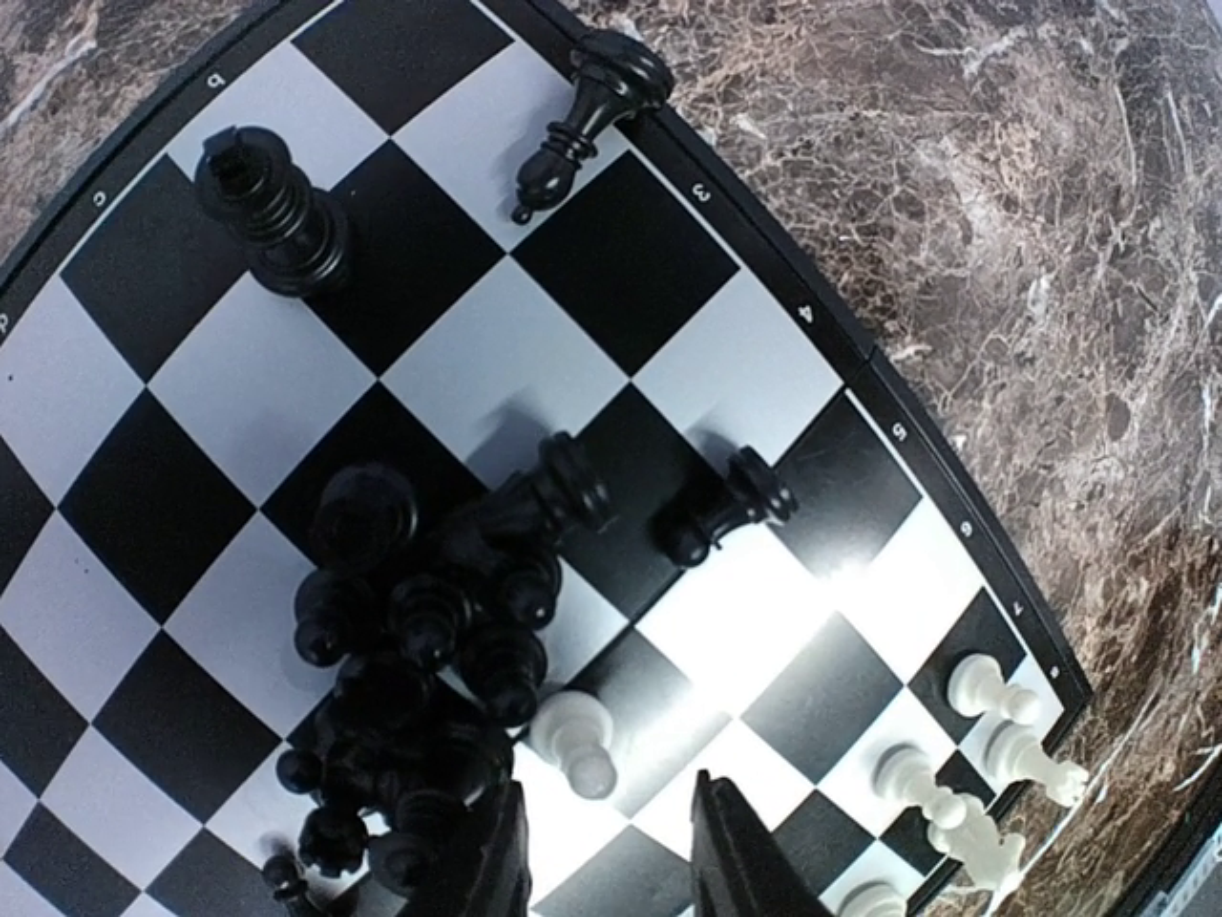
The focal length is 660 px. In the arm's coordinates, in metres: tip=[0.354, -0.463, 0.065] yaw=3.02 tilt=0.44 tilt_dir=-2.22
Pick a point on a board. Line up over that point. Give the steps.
Board: pixel (184, 405)
Going straight down, the gripper lands at: (601, 789)
Offset right in the picture ≈ -0.070 m
Offset up in the picture ≈ 0.064 m
Picture right, in the arm's axes = (cos(yaw), sin(yaw)) = (cos(3.02), sin(3.02)) = (-0.993, 0.121)
Picture up, in the arm's axes = (-sin(yaw), cos(yaw)) = (-0.121, -0.993)
Move = offset right × picture right + offset up × picture up = -0.070 × (-0.993, 0.121) + 0.064 × (-0.121, -0.993) = (0.062, -0.072) m
Goal = tip + move = (0.354, -0.463) + (0.062, -0.072) = (0.416, -0.535) m
Length of the move = √(0.062² + (-0.072)²) = 0.095 m
Already lined up (within 0.02 m)? 0.095 ≥ 0.02, so no
